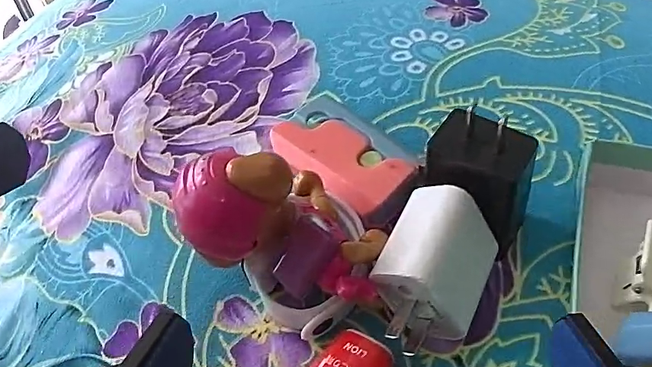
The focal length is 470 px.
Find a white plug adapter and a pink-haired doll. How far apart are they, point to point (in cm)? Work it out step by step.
White plug adapter: at (438, 260), depth ~ 15.2 cm
Pink-haired doll: at (255, 228), depth ~ 14.5 cm
Gap across the image ~ 6.0 cm
Depth gap = 15.2 - 14.5 = 0.7 cm
Straight-line distance = sqrt(gap across the image**2 + depth gap**2) = sqrt(6.0**2 + 0.7**2) = 6.0 cm
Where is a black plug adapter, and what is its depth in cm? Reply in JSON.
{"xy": [483, 159], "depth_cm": 16.8}
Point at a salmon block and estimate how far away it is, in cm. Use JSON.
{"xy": [338, 159], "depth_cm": 20.9}
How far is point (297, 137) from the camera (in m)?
0.218
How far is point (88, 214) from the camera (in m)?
0.226
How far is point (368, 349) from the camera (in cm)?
15.5
